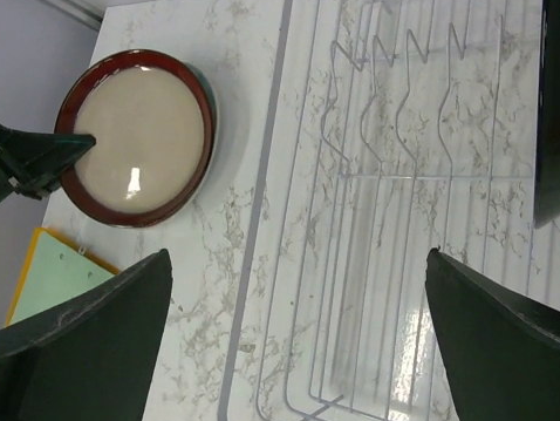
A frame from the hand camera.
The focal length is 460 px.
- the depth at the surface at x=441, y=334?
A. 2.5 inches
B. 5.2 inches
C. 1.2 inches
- B. 5.2 inches
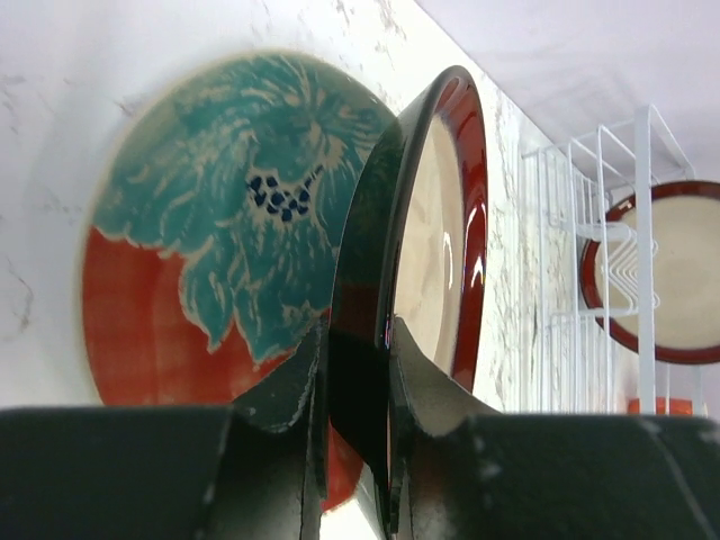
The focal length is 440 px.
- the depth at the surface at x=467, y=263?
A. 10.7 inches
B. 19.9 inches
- A. 10.7 inches
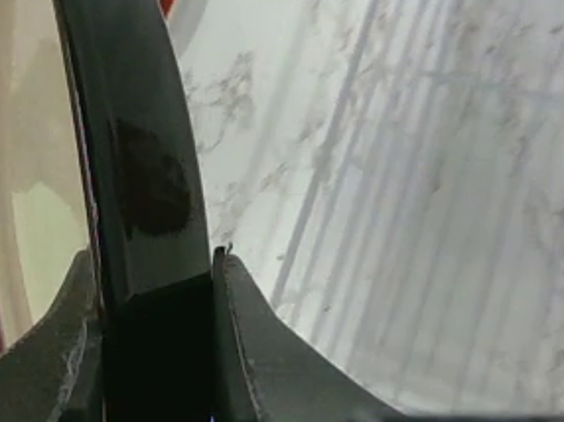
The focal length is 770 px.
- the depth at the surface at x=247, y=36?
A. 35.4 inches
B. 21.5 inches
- B. 21.5 inches
